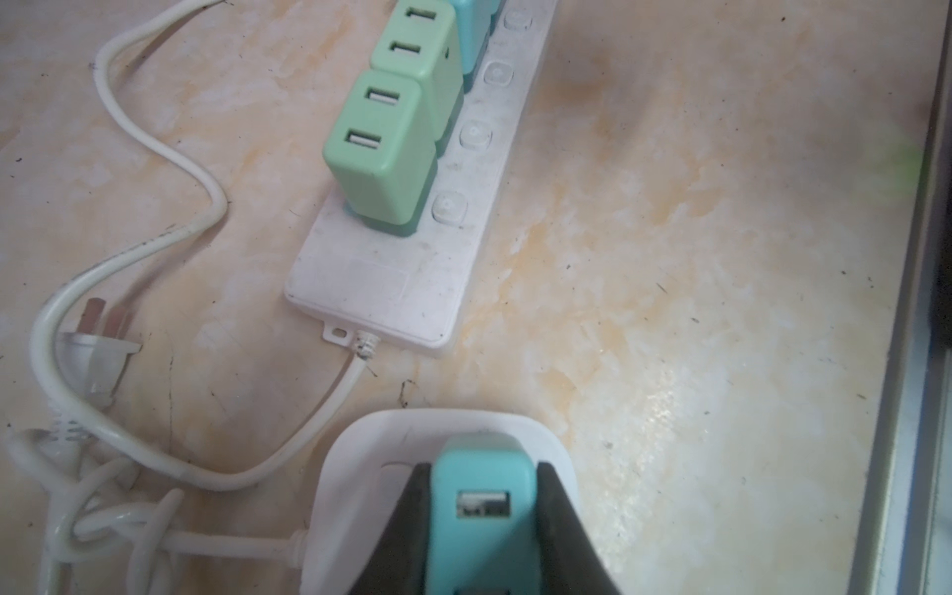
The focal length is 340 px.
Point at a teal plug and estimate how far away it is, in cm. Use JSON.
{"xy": [484, 544], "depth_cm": 7.5}
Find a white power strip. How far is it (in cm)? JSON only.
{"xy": [382, 283], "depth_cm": 14.8}
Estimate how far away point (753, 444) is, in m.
0.155
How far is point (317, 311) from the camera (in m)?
0.147
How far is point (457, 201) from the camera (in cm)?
15.9
